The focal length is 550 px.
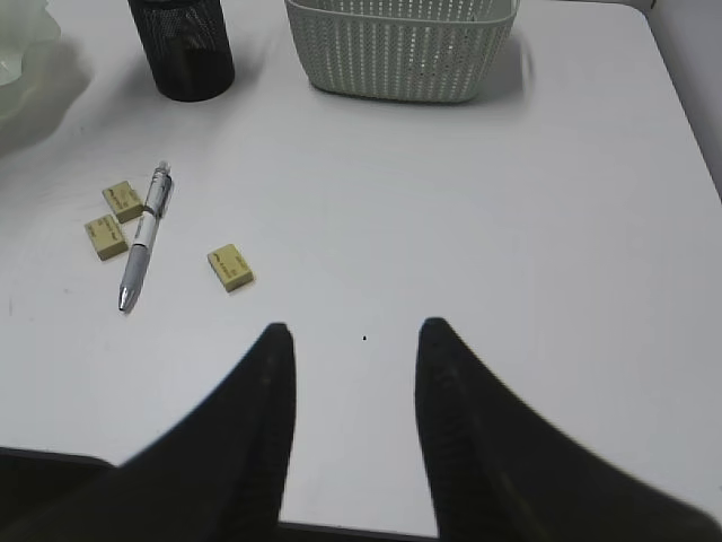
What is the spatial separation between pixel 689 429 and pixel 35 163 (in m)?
0.517

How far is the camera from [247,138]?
487mm

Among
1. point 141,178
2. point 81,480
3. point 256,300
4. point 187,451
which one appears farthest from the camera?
point 141,178

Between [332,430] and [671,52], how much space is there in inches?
20.29

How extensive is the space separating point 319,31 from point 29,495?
0.383m

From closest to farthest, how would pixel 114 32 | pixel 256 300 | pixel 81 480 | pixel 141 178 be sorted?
pixel 81 480
pixel 256 300
pixel 141 178
pixel 114 32

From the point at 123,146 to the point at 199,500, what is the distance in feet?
1.546

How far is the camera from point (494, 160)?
47.2 cm

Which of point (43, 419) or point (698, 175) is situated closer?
point (43, 419)

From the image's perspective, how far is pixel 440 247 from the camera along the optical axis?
41.4cm

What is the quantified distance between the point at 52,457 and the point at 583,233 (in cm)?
38.5

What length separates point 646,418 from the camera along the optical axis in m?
0.337

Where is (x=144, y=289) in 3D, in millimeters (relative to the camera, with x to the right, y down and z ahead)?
(-153, 27, 389)

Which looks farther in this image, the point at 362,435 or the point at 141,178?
the point at 141,178

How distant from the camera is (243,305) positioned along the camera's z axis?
382 millimetres

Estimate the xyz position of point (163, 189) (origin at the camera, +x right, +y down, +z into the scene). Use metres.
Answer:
(-0.158, -0.048, 0.439)

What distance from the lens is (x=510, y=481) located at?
66 mm

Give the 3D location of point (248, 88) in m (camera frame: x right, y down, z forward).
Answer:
(-0.109, -0.154, 0.529)

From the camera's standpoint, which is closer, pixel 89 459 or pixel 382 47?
pixel 89 459

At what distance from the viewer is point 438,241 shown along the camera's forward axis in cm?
41.8

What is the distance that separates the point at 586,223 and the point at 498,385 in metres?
0.372

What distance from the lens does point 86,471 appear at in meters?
0.316

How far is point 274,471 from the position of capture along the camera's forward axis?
0.312 feet
